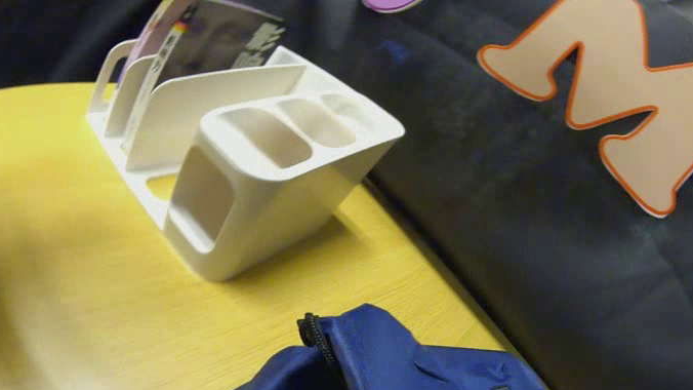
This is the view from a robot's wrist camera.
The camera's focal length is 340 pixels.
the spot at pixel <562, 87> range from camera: 0.364 metres
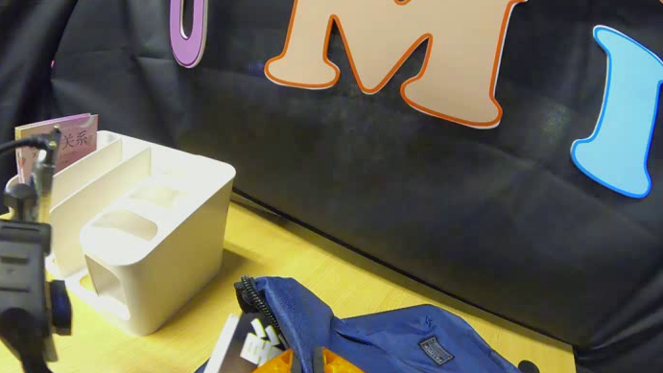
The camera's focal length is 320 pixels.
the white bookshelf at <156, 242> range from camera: 0.280 metres
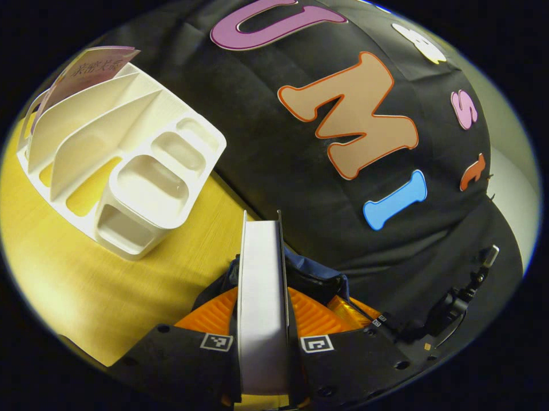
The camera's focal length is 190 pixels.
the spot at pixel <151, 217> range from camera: 0.148 metres
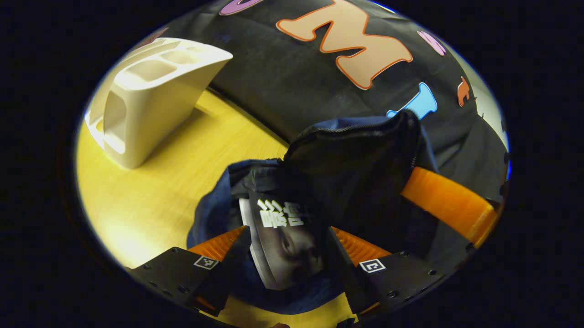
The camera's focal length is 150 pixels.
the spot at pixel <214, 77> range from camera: 0.325 metres
